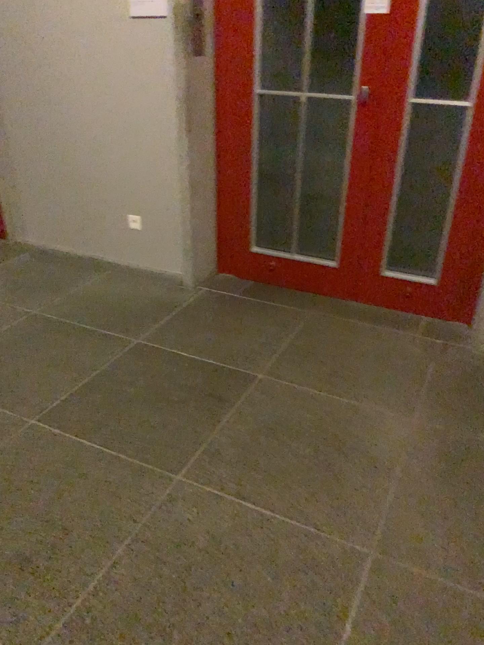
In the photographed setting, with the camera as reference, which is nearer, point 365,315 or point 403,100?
point 403,100

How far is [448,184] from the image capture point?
8.41ft

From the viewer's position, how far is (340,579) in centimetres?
151

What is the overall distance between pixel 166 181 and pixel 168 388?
1260mm

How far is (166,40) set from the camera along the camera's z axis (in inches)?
104

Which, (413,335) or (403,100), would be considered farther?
(413,335)

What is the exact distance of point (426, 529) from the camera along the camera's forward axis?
1662 mm

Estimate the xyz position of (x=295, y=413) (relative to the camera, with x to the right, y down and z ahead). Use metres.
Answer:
(0.22, 0.40, 2.17)

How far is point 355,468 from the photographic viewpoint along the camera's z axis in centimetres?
189

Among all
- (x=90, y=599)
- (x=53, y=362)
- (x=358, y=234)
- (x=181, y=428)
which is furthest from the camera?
(x=358, y=234)

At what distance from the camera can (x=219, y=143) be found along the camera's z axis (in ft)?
9.82

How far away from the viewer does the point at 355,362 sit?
2492mm

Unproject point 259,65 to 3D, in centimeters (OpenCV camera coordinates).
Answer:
(10, -128, 274)

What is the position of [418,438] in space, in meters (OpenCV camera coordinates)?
(0.68, 0.47, 2.03)

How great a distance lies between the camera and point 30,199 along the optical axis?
11.5ft

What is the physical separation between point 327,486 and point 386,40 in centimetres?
197

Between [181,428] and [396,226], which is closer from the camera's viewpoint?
[181,428]

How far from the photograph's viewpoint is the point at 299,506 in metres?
1.74

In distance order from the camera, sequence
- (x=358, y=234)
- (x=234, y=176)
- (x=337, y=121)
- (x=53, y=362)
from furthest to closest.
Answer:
(x=234, y=176) → (x=358, y=234) → (x=337, y=121) → (x=53, y=362)

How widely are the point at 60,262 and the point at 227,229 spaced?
1.15m

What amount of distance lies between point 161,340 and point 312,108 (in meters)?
1.40

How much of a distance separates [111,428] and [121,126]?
173 cm

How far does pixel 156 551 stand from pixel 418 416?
1160mm
